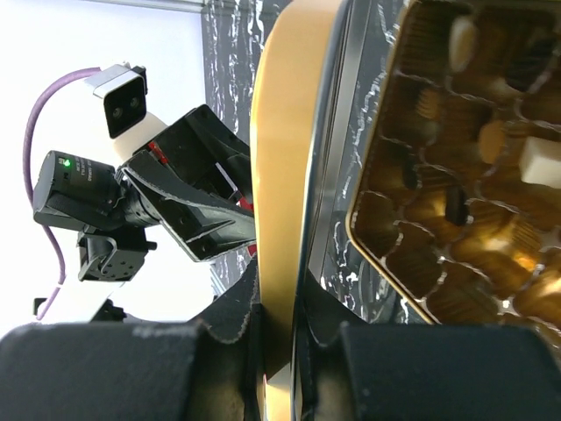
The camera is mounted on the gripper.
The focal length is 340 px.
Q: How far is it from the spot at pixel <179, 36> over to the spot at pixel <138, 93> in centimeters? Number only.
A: 71.3
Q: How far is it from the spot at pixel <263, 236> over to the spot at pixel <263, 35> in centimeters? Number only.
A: 52.3
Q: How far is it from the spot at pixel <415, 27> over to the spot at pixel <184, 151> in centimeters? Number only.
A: 18.9
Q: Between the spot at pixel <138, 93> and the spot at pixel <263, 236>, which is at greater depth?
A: spot at pixel <138, 93>
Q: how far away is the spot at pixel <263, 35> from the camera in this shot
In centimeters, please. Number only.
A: 52.4
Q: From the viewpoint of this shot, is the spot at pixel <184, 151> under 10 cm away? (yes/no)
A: no
